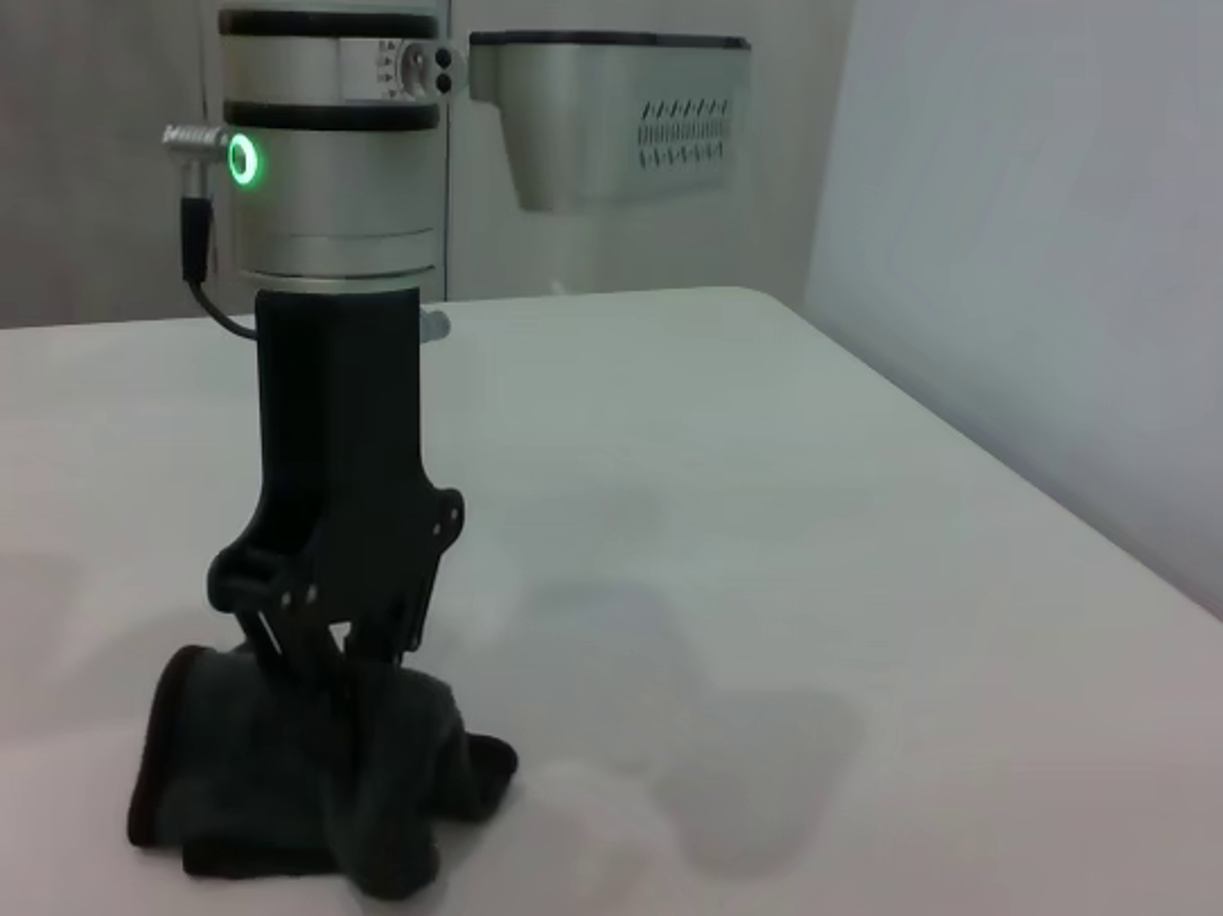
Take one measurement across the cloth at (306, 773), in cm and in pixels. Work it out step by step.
Actual span ≈ 10.6 cm
Edges: (143, 753), (501, 797)
Span in pixels = √((501 − 143)² + (797 − 753)²) = 361 px
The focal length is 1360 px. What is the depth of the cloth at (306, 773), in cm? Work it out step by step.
Depth = focal length × actual span / span in pixels = 1360 × 10.6 / 361 = 39.9 cm
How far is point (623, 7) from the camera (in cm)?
140.5
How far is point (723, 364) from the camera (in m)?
0.757
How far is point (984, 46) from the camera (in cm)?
72.9
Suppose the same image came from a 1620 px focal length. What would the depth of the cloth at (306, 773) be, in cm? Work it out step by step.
Depth = focal length × actual span / span in pixels = 1620 × 10.6 / 361 = 47.6 cm
